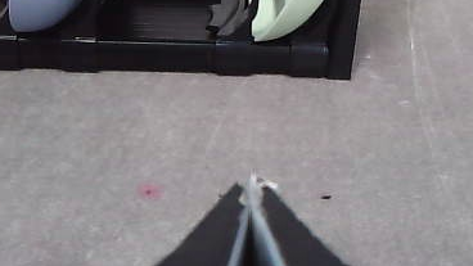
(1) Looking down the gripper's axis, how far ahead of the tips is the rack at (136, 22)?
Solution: The rack at (136, 22): 313 mm.
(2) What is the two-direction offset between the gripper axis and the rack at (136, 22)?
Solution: The gripper should go 90 mm left and 41 mm down.
